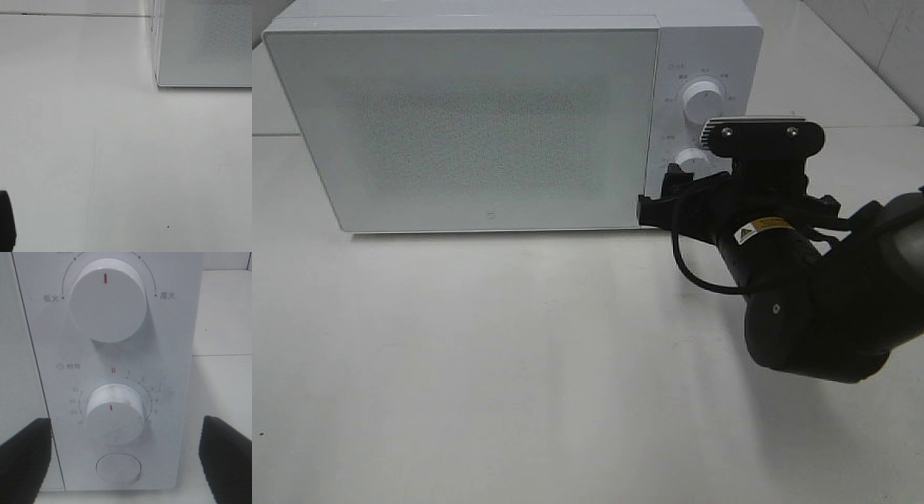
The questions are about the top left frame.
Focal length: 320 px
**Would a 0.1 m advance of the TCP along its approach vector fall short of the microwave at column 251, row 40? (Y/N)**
Y

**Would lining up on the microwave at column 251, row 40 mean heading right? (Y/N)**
Y

